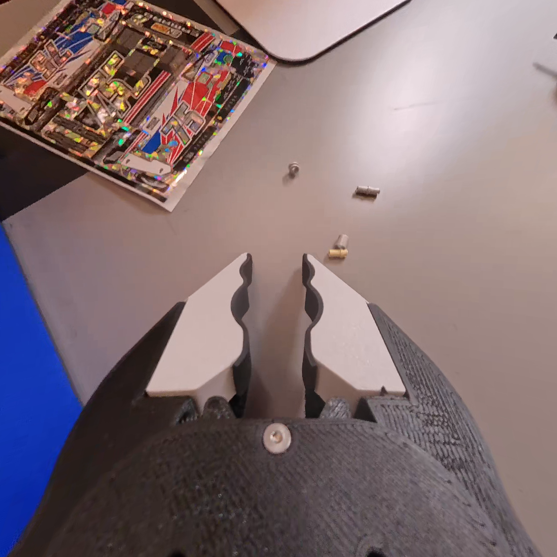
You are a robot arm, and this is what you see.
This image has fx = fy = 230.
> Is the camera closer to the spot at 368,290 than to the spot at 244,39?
yes
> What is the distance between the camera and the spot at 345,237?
around 0.158m
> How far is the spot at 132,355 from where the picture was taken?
around 0.072m
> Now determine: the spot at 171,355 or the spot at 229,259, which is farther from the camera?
the spot at 229,259
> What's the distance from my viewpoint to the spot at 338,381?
around 0.066m
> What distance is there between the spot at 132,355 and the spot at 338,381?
around 0.062m
